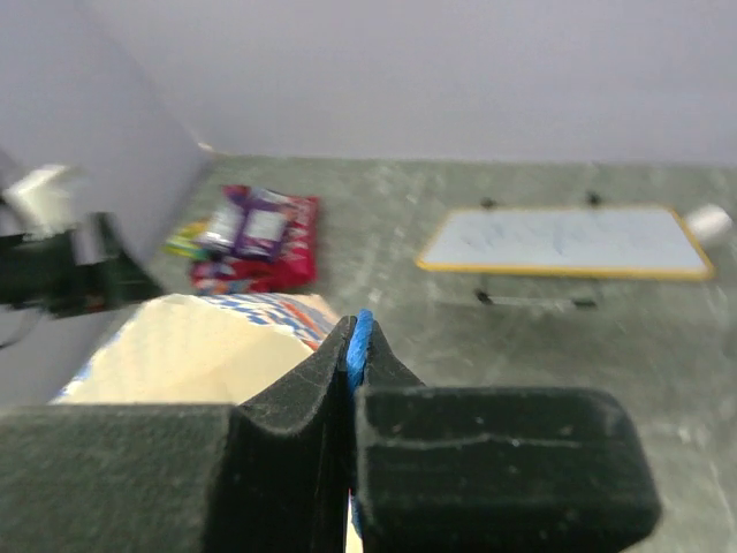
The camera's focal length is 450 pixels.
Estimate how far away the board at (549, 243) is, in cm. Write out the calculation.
Physical size ≈ 29.4 cm
Opposite edges: (430, 243), (697, 243)
Size in pixels = 697 - 430 = 267 px
Depth = focal length * physical size / size in pixels = 450 * 29.4 / 267 = 49.6 cm
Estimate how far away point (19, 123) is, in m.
0.696
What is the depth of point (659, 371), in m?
0.515
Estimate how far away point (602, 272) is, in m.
0.450
